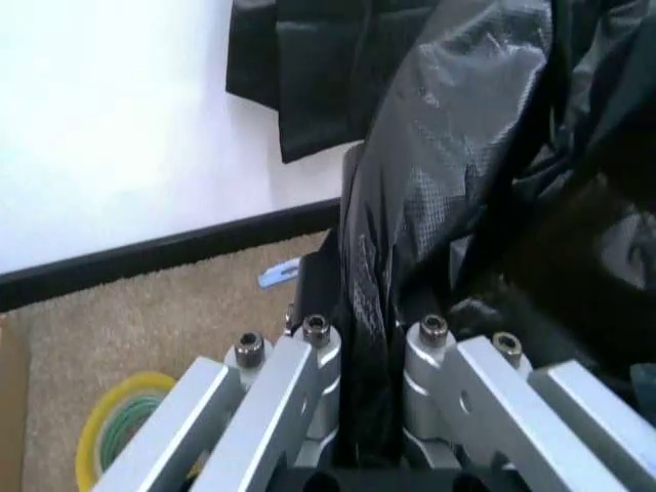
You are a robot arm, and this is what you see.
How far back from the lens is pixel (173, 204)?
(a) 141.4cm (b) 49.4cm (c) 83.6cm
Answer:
(b)
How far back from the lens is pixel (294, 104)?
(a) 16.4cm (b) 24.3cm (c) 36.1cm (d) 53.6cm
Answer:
(c)
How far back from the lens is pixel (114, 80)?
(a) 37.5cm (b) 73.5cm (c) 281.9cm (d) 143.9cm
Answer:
(a)
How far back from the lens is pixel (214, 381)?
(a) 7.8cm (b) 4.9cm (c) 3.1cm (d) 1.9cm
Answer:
(a)
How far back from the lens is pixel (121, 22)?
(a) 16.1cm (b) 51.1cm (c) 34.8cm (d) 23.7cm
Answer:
(c)
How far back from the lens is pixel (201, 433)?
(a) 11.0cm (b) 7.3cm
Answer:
(b)
